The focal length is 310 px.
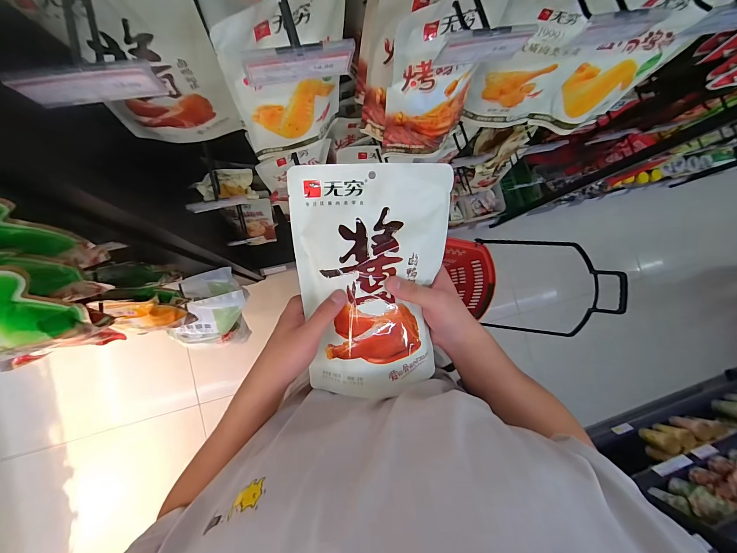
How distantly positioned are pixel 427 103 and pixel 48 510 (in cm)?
208.3

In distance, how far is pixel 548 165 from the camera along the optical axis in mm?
1495

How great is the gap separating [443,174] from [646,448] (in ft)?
7.253

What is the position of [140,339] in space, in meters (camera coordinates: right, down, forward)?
(-1.127, 0.311, 1.555)

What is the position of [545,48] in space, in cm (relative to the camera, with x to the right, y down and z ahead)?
(26.3, -33.9, 46.5)

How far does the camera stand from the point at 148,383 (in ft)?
5.085

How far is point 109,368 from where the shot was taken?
1.477 meters

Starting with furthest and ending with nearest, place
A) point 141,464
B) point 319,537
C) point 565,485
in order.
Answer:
point 141,464 > point 565,485 > point 319,537

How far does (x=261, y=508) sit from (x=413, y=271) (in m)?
0.245

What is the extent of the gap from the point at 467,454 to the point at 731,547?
1.554 metres

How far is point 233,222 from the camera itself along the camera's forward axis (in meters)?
1.052

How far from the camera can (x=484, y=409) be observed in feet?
0.999

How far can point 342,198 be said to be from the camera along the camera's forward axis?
328 mm

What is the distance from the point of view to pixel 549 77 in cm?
52.7

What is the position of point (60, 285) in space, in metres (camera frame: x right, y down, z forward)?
(-0.359, 0.011, 0.367)

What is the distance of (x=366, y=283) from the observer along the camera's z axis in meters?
0.334

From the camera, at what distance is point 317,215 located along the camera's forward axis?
332 millimetres

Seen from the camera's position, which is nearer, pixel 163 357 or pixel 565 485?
pixel 565 485

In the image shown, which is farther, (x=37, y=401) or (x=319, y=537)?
(x=37, y=401)

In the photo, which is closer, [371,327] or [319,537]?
[319,537]

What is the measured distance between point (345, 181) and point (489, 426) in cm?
26.9

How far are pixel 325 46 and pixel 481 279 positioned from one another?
1.234m

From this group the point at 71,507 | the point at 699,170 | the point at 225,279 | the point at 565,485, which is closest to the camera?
the point at 565,485
